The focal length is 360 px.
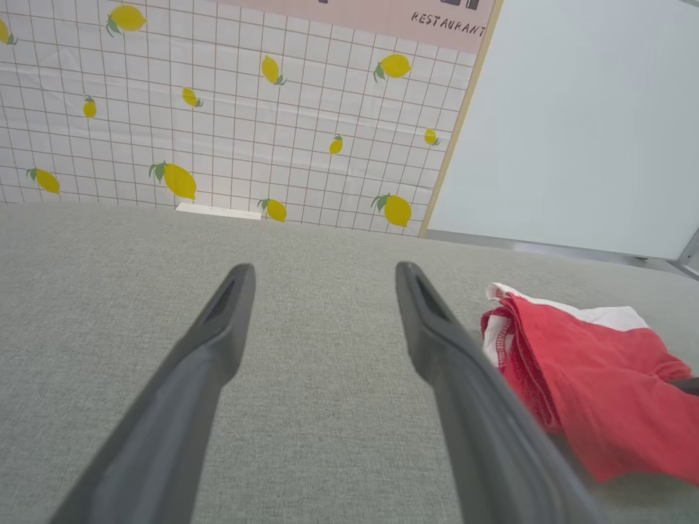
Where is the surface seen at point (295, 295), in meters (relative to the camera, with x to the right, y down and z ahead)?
(-0.048, 0.029, 0.313)

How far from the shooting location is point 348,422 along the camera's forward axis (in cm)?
22.3

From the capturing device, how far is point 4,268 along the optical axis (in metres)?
0.268

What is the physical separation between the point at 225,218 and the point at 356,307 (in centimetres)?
21.3

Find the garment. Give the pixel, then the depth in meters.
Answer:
(603, 386), 0.234 meters

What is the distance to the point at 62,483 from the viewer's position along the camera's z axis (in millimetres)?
158

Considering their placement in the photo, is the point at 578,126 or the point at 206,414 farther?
the point at 578,126

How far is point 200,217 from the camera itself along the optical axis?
0.412m

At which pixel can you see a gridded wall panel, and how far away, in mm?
(173, 145), 818 mm

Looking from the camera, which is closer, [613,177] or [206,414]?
[206,414]

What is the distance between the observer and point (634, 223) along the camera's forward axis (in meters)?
1.328

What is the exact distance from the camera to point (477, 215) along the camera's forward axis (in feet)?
3.990

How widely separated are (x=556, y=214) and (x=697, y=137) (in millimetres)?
479

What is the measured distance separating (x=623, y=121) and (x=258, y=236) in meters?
1.228

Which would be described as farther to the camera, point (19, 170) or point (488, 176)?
point (488, 176)

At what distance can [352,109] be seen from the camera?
0.838 meters

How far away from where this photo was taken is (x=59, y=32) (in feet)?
2.137

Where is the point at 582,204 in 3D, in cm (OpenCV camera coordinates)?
(77.4, -19.7, 125.2)

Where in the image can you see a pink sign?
(443, 18)

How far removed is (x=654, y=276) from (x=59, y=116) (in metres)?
1.209
